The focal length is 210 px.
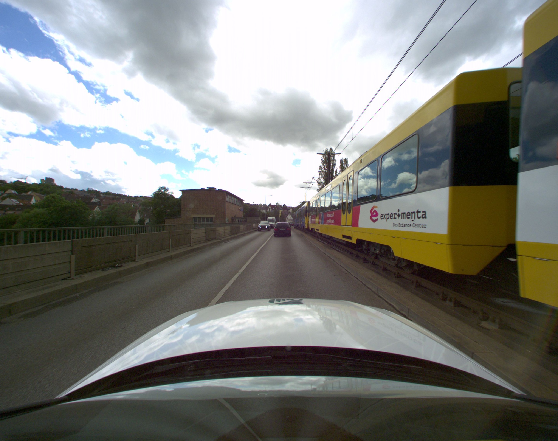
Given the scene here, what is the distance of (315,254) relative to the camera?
9707mm

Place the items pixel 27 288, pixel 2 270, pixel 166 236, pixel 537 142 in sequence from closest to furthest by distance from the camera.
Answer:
pixel 537 142
pixel 2 270
pixel 27 288
pixel 166 236

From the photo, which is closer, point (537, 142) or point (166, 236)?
point (537, 142)

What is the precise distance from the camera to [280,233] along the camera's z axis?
1994 centimetres

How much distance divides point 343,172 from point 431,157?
5.45 m

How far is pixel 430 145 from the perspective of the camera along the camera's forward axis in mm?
3531

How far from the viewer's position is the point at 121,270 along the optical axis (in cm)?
592

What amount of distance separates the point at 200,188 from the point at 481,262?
53850 millimetres

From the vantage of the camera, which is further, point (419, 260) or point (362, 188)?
point (362, 188)

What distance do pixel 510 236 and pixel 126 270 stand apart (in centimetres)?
812

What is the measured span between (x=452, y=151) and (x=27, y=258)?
8.08m

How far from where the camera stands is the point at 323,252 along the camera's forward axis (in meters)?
9.85

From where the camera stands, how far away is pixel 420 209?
3777 mm

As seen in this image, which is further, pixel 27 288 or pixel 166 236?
pixel 166 236

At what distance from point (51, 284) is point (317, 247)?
10.0 meters

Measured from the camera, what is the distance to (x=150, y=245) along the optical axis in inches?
310

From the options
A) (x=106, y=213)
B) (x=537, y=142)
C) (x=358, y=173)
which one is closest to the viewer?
(x=537, y=142)

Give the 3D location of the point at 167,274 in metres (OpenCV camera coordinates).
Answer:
(-3.51, 1.66, 6.37)

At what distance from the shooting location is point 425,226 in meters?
3.63

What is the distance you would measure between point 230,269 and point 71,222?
101 metres

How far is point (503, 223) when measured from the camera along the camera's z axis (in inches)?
91.8

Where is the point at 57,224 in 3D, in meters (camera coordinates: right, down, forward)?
(-80.74, 1.77, 74.71)

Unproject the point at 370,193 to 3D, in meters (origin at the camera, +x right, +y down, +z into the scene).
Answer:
(2.49, -0.73, 5.92)
